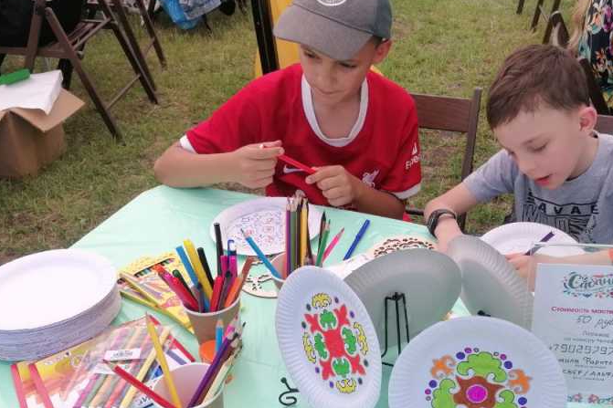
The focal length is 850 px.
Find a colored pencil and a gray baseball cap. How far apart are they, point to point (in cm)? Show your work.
Colored pencil: at (163, 365), depth ~ 84.9 cm
Gray baseball cap: at (337, 9), depth ~ 123.2 cm
Difference across the image ~ 49.4 cm
Depth difference = 123.2 - 84.9 = 38.3 cm
Total distance = sqrt(difference across the image**2 + depth difference**2) = sqrt(49.4**2 + 38.3**2) = 62.5 cm
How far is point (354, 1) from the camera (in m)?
1.243
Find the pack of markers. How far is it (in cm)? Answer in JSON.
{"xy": [96, 386], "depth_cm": 93.8}
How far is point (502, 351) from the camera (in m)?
0.833
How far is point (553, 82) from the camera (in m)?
1.144
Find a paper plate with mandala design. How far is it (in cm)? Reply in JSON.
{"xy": [477, 393], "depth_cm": 84.9}
